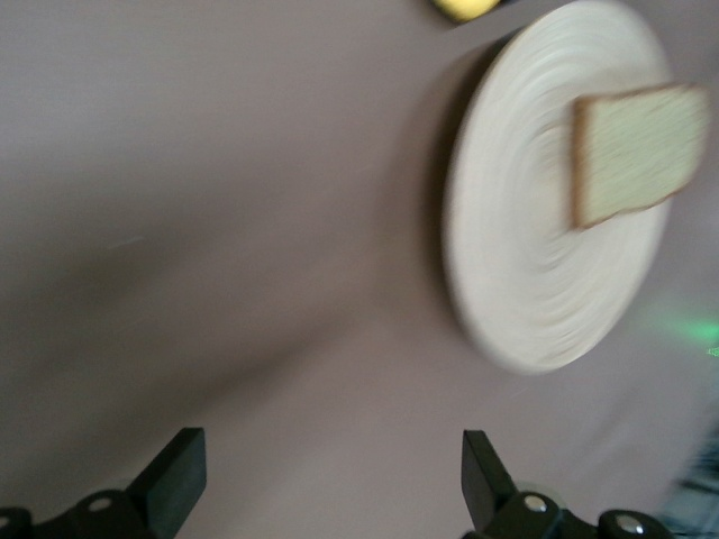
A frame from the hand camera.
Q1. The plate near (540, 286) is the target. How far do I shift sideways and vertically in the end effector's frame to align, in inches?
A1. Right 6.6 inches / up 1.2 inches

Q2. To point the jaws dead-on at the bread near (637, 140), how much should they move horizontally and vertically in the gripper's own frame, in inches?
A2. Right 10.0 inches / up 6.3 inches

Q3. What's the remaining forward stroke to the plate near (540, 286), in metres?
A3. Approx. 0.224 metres

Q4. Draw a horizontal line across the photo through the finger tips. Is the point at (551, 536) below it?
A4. Yes

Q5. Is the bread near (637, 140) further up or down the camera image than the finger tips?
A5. Up

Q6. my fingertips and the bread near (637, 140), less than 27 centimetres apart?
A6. No

